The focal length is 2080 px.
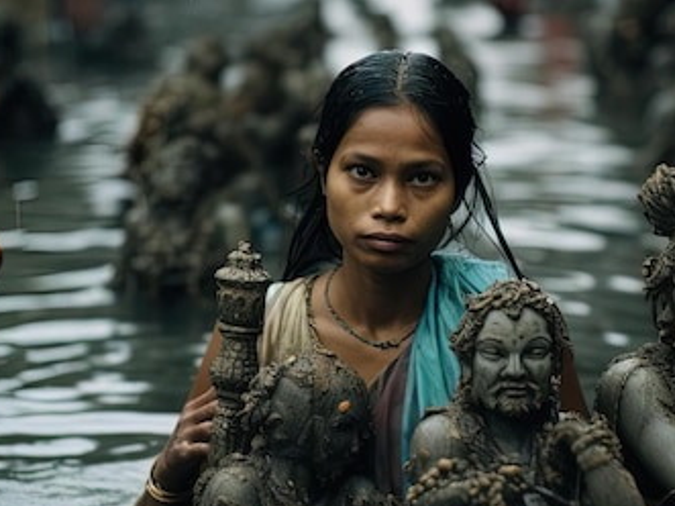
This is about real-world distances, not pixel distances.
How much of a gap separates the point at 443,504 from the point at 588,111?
54.3ft

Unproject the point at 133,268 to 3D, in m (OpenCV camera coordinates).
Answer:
(-1.07, 0.08, 10.92)

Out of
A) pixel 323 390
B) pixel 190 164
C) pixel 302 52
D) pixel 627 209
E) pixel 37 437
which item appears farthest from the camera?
pixel 302 52

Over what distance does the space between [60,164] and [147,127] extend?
18.7ft

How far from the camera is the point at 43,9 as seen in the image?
28418mm

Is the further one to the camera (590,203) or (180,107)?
(590,203)

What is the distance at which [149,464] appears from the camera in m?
7.69

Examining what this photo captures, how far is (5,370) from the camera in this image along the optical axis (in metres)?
9.28

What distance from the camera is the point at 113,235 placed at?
13.1 metres

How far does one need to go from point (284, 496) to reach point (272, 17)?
35404 millimetres

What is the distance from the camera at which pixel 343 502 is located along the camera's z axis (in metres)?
5.78

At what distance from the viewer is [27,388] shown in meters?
8.94

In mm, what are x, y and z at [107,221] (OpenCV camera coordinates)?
(-1514, -207, 13684)

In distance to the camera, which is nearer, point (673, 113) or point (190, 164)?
point (190, 164)

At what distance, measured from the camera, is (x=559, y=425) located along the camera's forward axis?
5087 millimetres

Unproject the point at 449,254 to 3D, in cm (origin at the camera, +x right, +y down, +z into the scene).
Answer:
(33, 0, 613)

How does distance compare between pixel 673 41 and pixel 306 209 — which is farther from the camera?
pixel 673 41

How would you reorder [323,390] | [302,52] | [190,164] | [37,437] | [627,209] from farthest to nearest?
[302,52]
[627,209]
[190,164]
[37,437]
[323,390]

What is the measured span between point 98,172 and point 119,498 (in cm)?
947

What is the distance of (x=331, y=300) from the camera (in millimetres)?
5977

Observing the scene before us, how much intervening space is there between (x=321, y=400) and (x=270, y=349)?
0.43 meters

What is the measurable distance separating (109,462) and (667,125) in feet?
30.1

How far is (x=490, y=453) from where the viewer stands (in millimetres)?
5241
